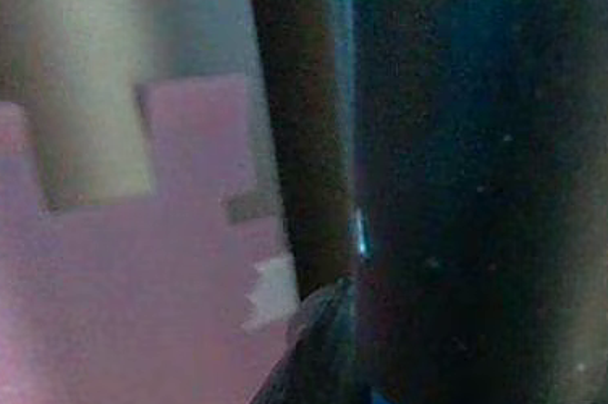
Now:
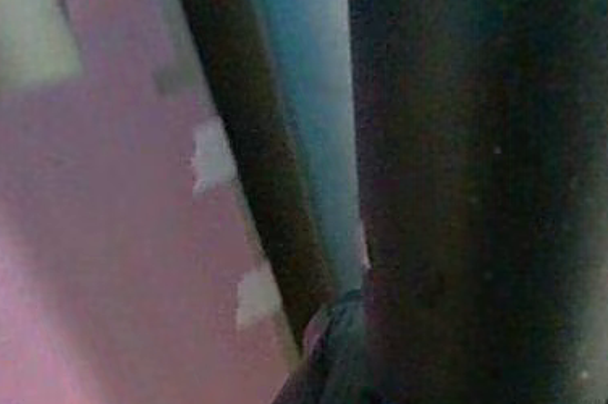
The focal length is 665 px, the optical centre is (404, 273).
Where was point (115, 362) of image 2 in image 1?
out of view
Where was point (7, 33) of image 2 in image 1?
[82, 148]
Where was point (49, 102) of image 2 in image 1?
[111, 222]
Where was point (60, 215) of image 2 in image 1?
[100, 341]
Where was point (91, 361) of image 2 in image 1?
out of view
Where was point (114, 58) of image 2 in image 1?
[188, 182]
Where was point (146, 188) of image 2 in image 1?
[198, 318]
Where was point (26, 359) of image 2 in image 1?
out of view
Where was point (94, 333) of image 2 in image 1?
out of view
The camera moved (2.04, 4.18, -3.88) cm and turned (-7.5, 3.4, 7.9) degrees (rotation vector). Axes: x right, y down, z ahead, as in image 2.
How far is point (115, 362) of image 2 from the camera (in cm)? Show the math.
Same point in image 1: out of view, so can't triangulate
Estimated depth ≈ 38.2 cm
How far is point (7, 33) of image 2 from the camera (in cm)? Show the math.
Same point in image 1: (82, 148)
Lens distortion: small
Corrected for the turn = (82, 148) rotated by (7.5, -3.4, -7.9) degrees = (0, 102)
Disparity in y = 102 − 33 = 69 px
Pixels from centre = 102 − 273 = -171 px
Depth = (focal length × move down − pixels from centre × move ahead) ÷ disparity = (665 × 4.18 − (-171) × (-3.88)) ÷ 69 = (2779.7 − 663.48) ÷ 69 = 2116.22 ÷ 69 = 30.7 cm
